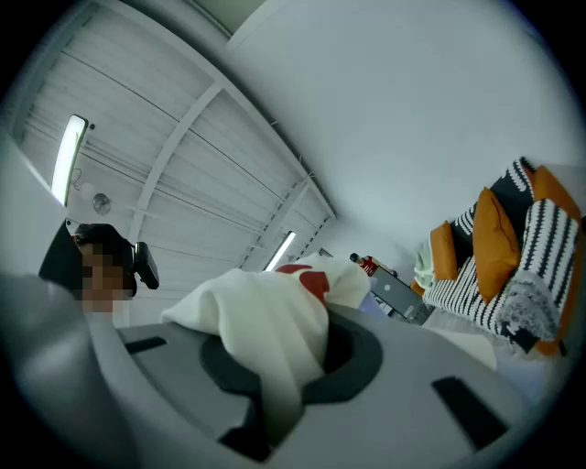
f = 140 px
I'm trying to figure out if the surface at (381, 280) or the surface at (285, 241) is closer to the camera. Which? surface at (381, 280)
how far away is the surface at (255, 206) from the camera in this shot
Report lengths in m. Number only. 1.78
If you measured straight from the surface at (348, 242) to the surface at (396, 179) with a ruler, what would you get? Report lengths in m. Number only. 2.14
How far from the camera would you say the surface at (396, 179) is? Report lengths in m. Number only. 0.95
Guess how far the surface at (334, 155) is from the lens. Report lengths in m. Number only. 1.24
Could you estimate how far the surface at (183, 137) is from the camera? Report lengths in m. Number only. 0.85
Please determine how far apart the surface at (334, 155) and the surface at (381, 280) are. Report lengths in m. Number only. 1.53
